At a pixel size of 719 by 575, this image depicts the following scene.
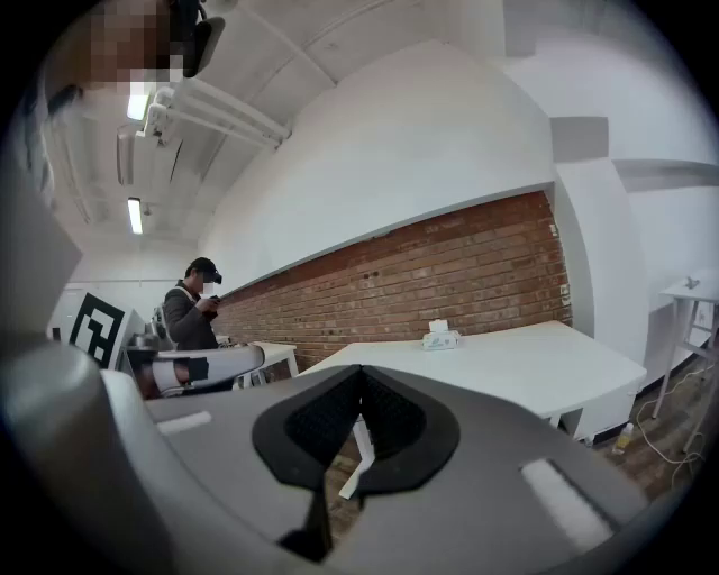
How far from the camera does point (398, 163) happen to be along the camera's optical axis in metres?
0.776

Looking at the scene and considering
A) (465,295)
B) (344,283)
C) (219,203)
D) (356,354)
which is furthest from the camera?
(219,203)

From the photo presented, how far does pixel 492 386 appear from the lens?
0.366 m

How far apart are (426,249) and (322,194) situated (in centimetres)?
76.2

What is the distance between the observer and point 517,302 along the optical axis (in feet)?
2.106

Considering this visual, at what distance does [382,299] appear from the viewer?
1012mm

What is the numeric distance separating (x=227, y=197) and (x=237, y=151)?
2.843 ft

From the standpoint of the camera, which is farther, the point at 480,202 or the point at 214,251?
the point at 214,251

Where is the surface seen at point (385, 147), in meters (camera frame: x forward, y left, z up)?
(0.803, -0.141, 0.783)

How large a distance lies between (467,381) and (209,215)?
15.019ft

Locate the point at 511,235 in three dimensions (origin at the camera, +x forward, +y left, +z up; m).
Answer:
(0.641, -0.724, 0.242)

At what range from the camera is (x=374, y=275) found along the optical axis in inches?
40.69

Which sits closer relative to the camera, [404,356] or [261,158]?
[404,356]

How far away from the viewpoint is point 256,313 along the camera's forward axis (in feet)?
6.122

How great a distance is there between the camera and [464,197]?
63.4 centimetres

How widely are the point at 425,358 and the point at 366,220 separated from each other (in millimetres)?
741

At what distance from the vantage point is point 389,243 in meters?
0.975

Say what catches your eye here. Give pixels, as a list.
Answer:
- person (193, 310)
